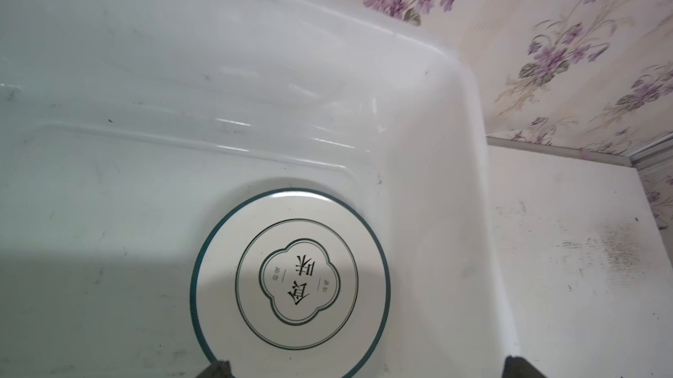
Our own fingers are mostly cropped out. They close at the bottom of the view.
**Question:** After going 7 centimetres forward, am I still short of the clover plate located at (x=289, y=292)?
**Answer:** yep

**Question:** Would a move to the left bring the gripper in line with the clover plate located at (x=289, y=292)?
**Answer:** yep

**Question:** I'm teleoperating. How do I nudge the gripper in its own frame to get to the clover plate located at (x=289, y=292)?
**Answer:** 7.5 centimetres to the left; 9.6 centimetres down; 15.0 centimetres forward

